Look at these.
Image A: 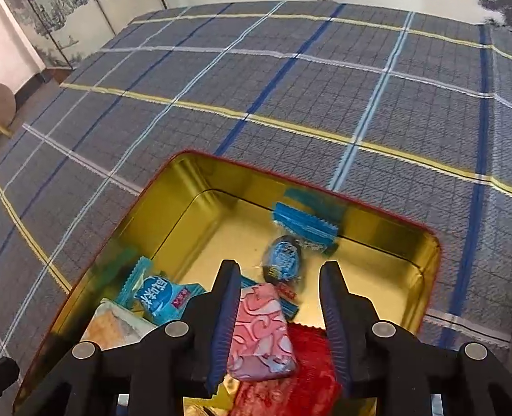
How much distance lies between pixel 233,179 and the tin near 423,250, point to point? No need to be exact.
126 mm.
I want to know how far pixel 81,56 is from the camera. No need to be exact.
1306 mm.
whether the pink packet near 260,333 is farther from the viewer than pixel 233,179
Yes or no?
No.
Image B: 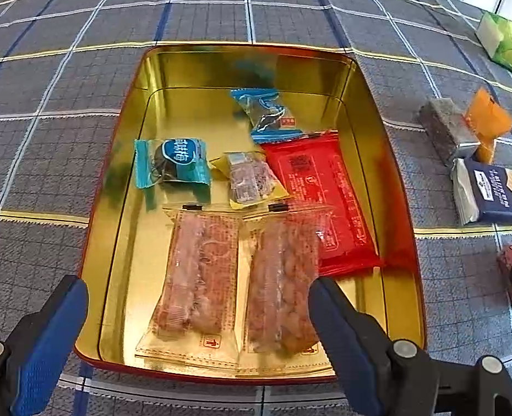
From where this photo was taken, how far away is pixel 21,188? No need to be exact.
222 mm.
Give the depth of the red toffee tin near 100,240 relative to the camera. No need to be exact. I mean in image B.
172 mm.
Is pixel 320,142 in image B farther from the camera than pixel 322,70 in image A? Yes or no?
No.
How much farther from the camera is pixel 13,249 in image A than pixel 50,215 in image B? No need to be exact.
64 mm.
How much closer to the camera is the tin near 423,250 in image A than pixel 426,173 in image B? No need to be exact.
115 mm.
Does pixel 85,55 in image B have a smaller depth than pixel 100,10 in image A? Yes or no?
Yes.
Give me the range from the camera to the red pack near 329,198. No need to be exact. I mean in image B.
224 mm.
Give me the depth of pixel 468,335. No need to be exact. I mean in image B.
197 mm.
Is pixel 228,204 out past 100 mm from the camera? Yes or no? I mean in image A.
Yes.
